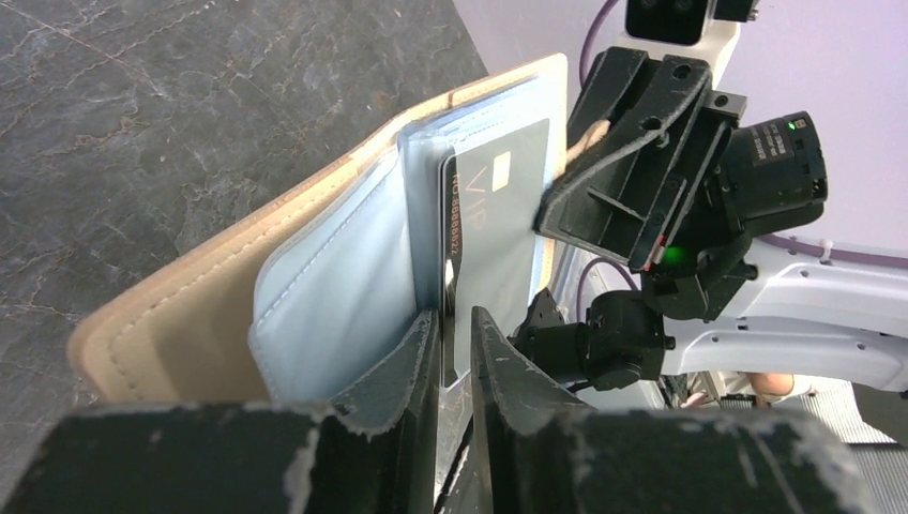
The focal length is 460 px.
[request] If the open beige card holder at (194, 311) were pushed to the left in the image, would it end up nearer the photo's centre?
[reply] no
[request] Does the left side of the frame lie nearer to the open beige card holder at (194, 311) than the right side does?
[reply] yes
